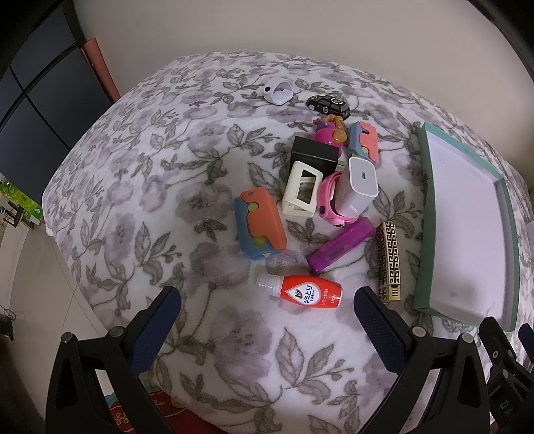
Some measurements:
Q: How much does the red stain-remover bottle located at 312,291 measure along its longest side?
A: 7.5 cm
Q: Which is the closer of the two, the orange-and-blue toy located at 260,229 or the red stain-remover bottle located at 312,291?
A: The red stain-remover bottle
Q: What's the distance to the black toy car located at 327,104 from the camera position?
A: 26.1 cm
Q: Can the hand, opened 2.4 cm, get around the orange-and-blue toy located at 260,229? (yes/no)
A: No
